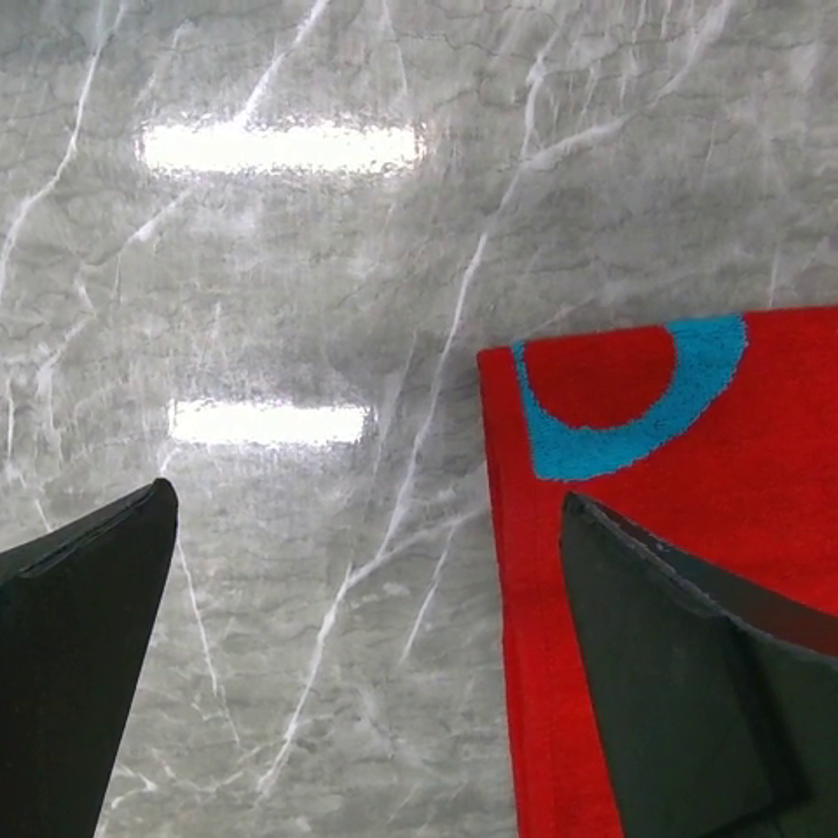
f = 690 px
**In which lateral direction, left or right, does the red towel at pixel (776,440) sit relative to the gripper? Reply in plain English.**
Hmm, right.

**What is the forward (approach-axis) distance from the jaw tips to the red towel in meters? Reply in plain English.**
About 0.048 meters along the axis.

